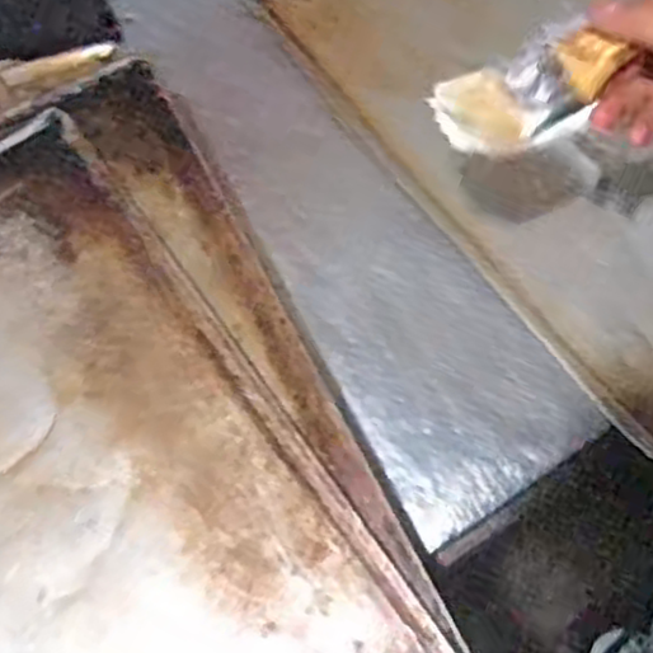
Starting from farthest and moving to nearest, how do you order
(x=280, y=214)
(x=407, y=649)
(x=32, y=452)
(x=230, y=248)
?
(x=280, y=214)
(x=230, y=248)
(x=32, y=452)
(x=407, y=649)

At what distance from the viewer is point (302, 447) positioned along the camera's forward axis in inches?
18.67

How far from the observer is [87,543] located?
0.463 metres

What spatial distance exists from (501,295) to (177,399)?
21.4cm

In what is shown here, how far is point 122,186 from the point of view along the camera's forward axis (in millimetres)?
541

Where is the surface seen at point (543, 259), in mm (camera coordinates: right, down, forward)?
(140, -43, 578)

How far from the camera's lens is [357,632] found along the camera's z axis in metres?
0.440

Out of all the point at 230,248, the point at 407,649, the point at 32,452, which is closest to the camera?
the point at 407,649

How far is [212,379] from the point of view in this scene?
490 millimetres

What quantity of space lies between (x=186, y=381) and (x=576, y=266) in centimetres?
25.8

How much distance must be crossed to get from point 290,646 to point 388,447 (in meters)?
0.133

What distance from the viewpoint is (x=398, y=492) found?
52.1cm

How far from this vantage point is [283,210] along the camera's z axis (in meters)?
0.601

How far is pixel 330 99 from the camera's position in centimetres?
63.0

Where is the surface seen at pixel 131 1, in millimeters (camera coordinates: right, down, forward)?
(-144, -242, 679)

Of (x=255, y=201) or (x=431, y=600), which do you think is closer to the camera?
(x=431, y=600)

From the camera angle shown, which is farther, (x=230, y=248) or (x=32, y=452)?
(x=230, y=248)

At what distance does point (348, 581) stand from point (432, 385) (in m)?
0.145

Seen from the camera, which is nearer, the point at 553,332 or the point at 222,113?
the point at 553,332

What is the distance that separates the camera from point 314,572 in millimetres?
450

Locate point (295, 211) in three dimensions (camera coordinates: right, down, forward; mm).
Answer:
(-20, -76, 599)

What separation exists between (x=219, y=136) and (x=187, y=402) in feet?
0.730

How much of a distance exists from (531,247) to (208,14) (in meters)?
0.305
